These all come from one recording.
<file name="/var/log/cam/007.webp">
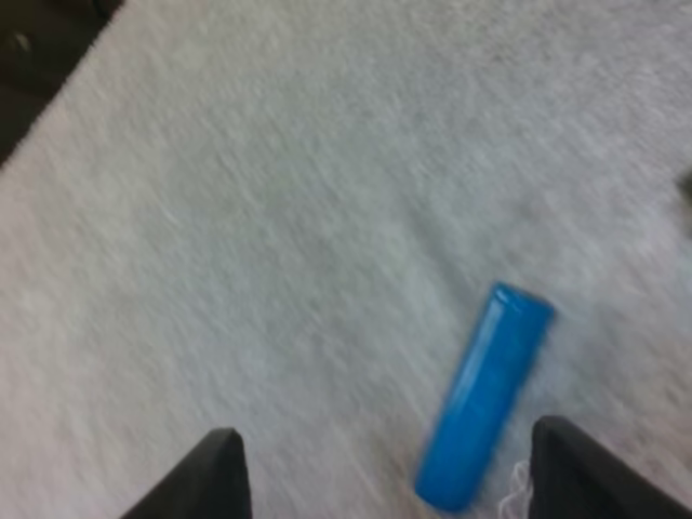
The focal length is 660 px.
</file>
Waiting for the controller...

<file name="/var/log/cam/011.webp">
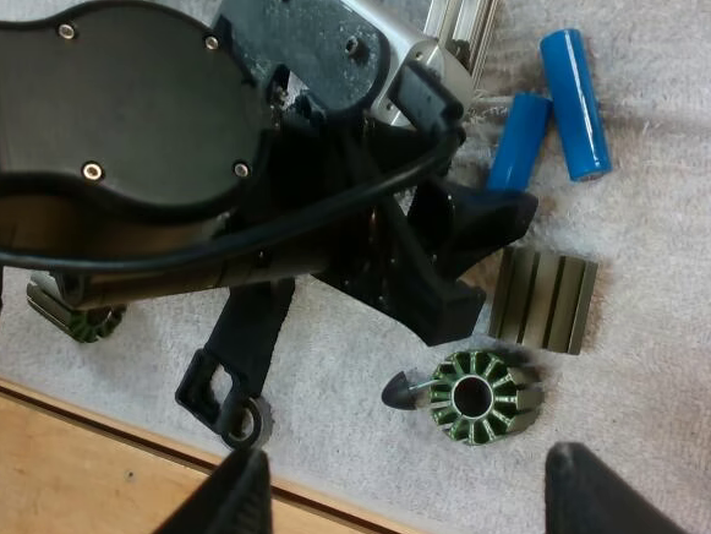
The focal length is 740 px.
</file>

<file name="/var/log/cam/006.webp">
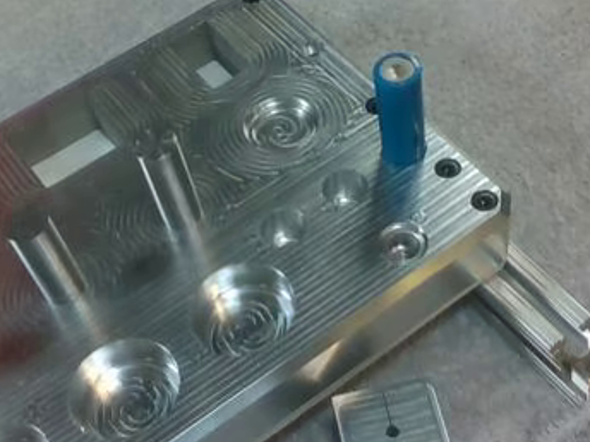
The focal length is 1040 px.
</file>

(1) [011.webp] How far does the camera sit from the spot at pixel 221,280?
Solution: 9.2 in.
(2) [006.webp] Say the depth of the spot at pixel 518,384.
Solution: 16.6 in.
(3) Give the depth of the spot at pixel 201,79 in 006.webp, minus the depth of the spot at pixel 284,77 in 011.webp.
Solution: 9.4 in.
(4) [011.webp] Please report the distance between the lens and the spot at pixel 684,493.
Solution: 12.0 in.
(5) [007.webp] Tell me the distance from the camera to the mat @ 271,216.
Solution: 10.2 in.
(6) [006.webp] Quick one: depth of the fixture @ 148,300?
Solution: 15.7 in.
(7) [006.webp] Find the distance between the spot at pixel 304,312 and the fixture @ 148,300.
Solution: 2.4 in.
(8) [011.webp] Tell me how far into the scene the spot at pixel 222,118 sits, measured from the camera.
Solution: 7.7 in.
